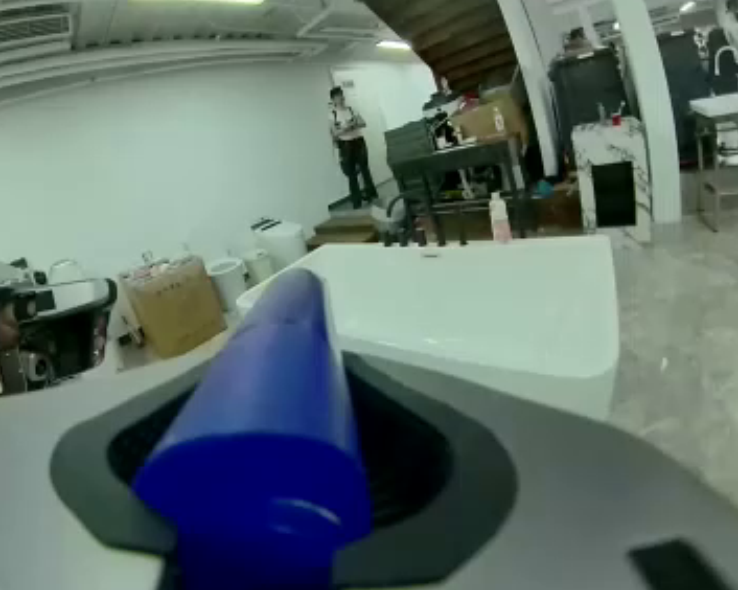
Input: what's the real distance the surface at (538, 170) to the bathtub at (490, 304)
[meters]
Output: Around 2.09 metres
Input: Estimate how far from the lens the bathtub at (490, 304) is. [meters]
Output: Around 1.42 metres
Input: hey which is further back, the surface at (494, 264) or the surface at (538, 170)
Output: The surface at (538, 170)
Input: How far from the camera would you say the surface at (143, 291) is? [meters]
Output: Around 1.81 metres
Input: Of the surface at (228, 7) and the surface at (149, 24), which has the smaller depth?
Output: The surface at (149, 24)
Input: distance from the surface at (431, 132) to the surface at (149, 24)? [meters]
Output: Around 2.94 metres
